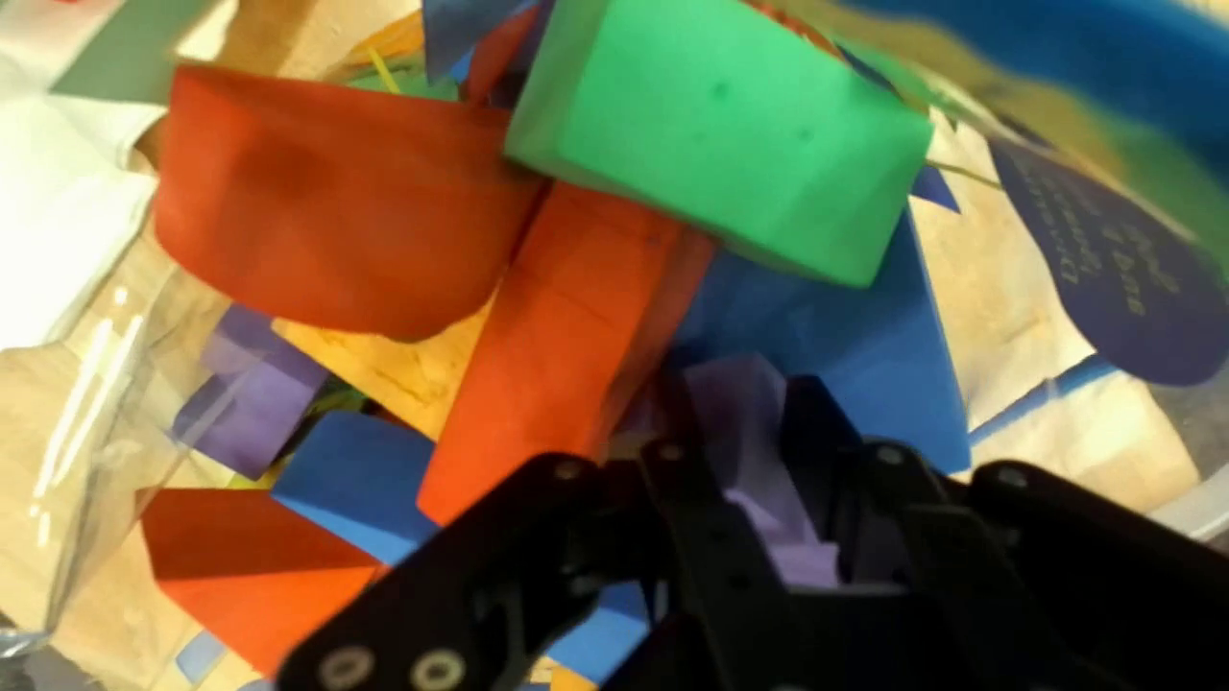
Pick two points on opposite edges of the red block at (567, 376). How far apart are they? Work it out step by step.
Real size ≈ 3.8 cm
Endpoints: (482, 332), (625, 407)
Size in pixels = sqrt((625 - 482)^2 + (407 - 332)^2) = 161 px
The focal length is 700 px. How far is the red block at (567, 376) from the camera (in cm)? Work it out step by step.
Depth = focal length * real size / size in pixels = 700 * 3.8 / 161 = 16.5 cm
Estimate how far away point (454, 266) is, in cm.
14.8
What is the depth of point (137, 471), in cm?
38.7
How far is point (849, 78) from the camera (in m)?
0.128
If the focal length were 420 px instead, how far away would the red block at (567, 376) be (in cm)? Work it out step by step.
Depth = focal length * real size / size in pixels = 420 * 3.8 / 161 = 9.9 cm
